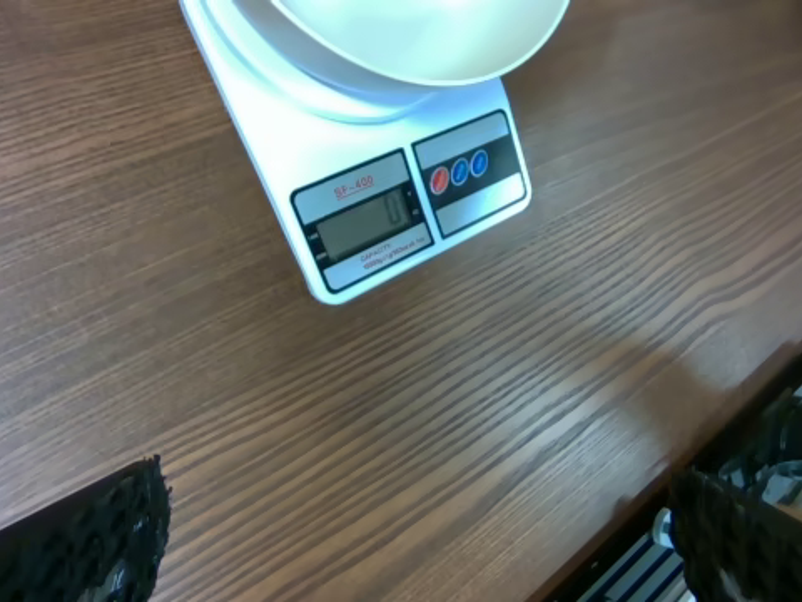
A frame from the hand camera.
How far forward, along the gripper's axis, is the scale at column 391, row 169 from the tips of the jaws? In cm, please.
Around 21.4 centimetres to go.
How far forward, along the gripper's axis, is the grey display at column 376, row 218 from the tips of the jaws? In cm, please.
Around 20.2 centimetres to go.
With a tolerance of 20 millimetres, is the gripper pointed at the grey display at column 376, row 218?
no
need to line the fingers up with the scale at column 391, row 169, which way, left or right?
Left, as far as I can tell.
